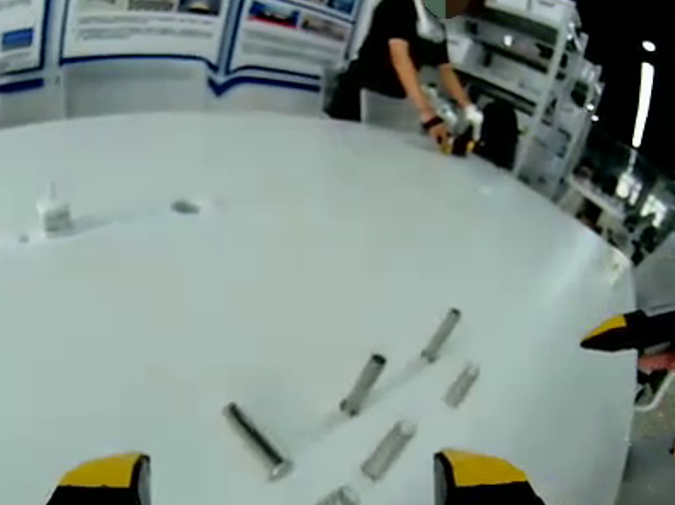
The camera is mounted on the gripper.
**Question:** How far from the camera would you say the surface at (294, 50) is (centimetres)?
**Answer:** 220.2cm

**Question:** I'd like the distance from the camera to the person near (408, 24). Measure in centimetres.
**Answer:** 122.7cm

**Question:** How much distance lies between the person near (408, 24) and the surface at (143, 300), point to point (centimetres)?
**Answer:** 142.9cm

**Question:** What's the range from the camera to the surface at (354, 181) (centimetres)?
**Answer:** 71.1cm

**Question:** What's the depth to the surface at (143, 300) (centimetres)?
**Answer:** 27.9cm

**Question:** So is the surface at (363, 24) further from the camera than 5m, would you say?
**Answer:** No

